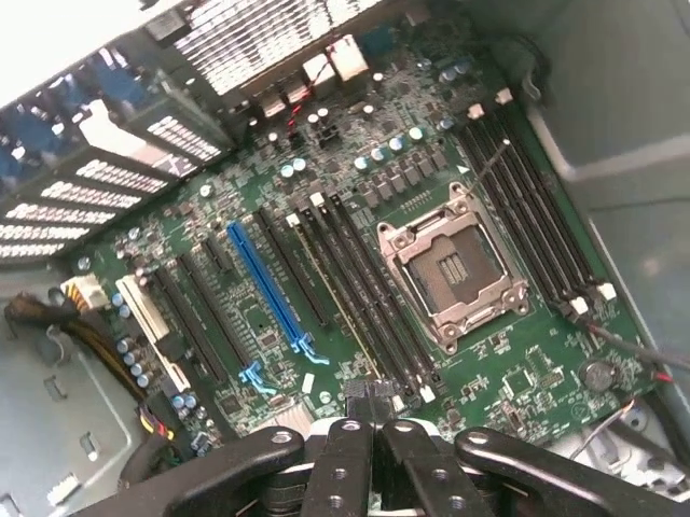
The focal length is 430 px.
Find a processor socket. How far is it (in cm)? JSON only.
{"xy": [449, 261], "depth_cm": 29.2}
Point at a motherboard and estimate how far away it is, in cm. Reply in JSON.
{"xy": [389, 237], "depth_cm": 29.0}
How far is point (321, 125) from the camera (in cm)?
28.9
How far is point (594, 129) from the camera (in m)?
0.24
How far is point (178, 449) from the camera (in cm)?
28.0
